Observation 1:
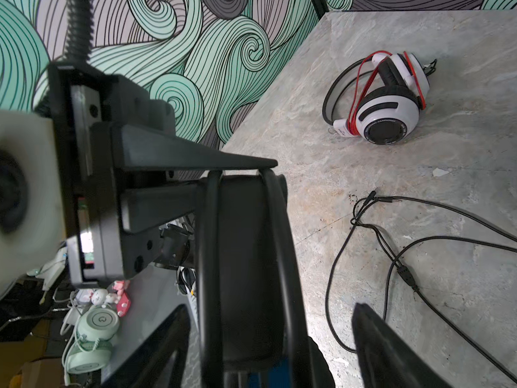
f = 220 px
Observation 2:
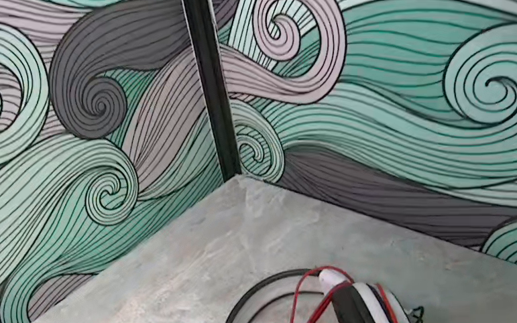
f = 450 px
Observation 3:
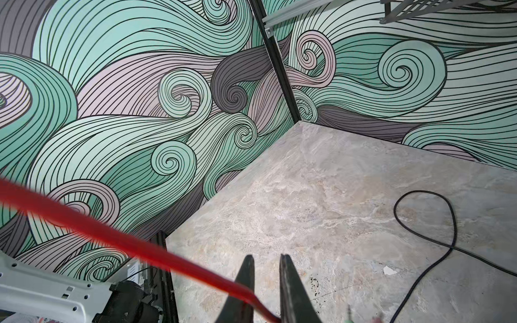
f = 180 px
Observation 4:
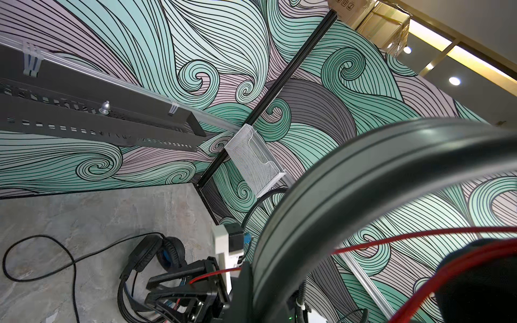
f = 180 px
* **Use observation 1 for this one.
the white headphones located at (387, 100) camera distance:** 33.4 centimeters.
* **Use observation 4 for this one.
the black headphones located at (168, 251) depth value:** 56.5 centimeters.
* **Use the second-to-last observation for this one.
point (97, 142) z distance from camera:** 55.7 centimeters.
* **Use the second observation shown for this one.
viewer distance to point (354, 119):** 74.1 centimeters.
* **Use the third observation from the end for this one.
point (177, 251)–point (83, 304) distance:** 17.9 centimeters.
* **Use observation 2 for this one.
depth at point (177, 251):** 75.3 centimeters.
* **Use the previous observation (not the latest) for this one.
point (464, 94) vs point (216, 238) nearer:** Point (464, 94).
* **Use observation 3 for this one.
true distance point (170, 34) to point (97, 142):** 37.0 centimeters.
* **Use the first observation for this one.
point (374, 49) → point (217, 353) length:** 65.5 centimeters.
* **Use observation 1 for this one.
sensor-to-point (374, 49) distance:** 51.6 centimeters.
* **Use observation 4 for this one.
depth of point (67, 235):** 49.7 centimeters.
